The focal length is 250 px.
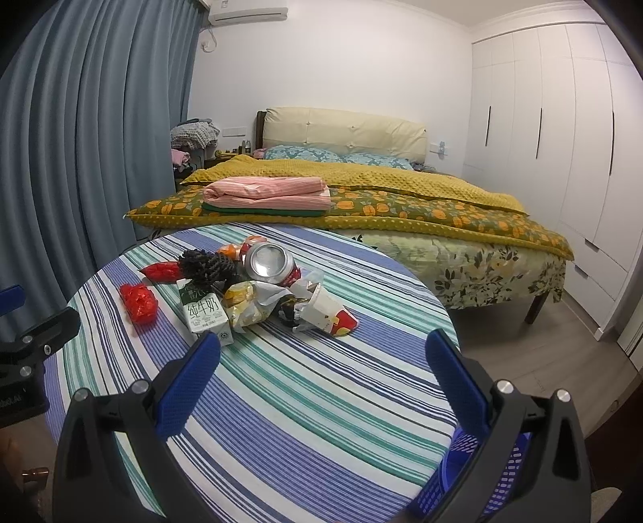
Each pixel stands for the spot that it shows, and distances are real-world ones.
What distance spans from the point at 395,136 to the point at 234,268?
239.1 cm

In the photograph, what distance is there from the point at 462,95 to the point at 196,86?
3029 millimetres

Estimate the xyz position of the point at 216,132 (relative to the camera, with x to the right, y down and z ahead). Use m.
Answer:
(-1.084, -1.371, 2.120)

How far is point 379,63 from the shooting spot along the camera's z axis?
1896mm

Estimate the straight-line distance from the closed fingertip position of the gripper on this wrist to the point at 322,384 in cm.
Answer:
14.5

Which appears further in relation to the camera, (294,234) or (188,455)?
(294,234)

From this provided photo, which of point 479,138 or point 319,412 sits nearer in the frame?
point 319,412

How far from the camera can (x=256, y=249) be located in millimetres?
321

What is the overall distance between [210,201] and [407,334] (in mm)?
550

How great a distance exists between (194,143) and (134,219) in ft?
5.690

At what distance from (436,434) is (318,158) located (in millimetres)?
2025

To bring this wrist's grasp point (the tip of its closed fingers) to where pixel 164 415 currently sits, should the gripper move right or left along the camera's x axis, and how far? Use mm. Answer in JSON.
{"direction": "left", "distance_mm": 50}

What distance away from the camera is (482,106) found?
1.909 meters

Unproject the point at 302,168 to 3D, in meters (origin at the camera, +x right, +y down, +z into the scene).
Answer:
(-0.101, -0.542, 1.300)

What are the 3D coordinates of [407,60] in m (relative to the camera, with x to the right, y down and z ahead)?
(0.938, -2.223, 1.866)

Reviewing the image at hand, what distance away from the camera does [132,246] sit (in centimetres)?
142.4

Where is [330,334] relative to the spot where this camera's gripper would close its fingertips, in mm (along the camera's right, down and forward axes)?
(11, 52, 181)

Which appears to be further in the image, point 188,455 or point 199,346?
point 188,455

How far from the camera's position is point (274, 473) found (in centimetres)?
15.0

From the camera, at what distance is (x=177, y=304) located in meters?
0.325

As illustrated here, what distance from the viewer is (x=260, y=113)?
81.82 inches

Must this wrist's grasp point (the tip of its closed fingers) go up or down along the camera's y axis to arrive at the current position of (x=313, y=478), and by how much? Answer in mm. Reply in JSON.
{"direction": "down", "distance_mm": 142}

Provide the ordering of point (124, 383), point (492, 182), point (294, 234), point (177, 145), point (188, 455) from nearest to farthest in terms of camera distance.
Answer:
point (188, 455) < point (124, 383) < point (294, 234) < point (177, 145) < point (492, 182)

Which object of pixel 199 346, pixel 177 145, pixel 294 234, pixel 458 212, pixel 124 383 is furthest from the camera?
pixel 177 145

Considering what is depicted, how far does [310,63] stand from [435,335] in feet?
9.038

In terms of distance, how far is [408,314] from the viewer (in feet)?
1.161

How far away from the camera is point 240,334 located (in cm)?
29.3
